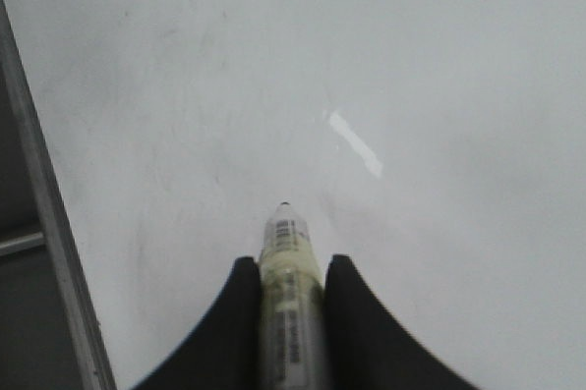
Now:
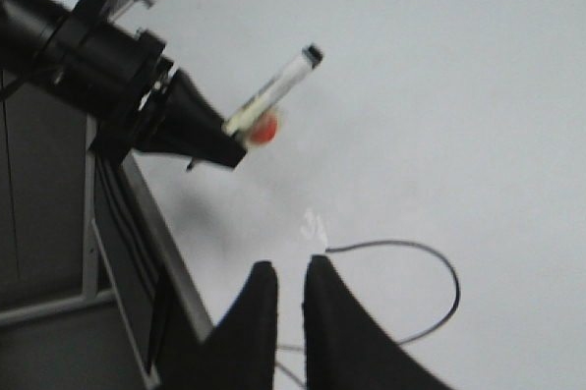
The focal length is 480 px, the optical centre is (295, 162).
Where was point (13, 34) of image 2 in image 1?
moved
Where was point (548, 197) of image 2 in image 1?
out of view
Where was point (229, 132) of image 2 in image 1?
moved
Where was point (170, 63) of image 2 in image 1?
moved
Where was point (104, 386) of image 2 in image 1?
hidden
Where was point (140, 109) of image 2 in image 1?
moved
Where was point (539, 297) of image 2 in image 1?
out of view
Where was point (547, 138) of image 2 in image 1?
out of view
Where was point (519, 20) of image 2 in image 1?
out of view
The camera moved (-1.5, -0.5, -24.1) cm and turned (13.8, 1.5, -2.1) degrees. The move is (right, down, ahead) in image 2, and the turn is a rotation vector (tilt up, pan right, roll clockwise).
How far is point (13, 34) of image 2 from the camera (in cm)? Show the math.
In image 1: it moved, so can't triangulate
Estimated depth ≈ 27.9 cm
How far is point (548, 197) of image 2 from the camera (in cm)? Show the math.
In image 1: out of view, so can't triangulate
Estimated depth ≈ 36.9 cm
